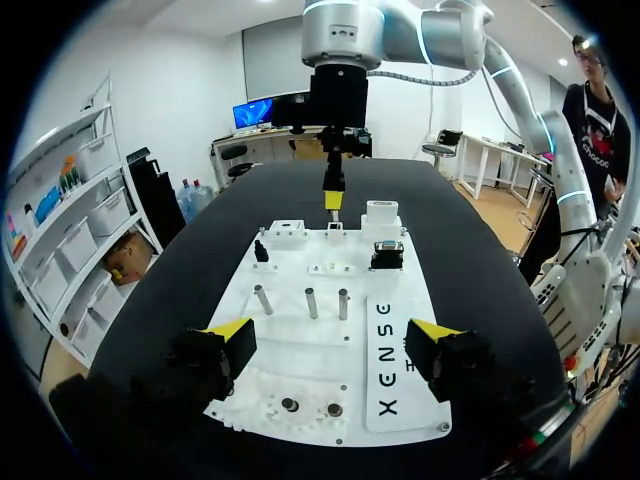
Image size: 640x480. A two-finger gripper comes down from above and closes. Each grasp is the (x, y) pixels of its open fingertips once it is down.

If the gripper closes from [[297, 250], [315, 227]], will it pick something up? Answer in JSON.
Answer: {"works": false, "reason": "slips"}

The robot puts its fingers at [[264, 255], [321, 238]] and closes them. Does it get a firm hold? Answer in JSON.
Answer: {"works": false, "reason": "misses"}

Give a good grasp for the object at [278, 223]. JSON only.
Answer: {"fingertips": [[265, 229], [316, 233]]}

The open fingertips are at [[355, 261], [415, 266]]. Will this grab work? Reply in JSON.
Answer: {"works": true}

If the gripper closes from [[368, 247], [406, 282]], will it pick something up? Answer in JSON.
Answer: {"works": true}

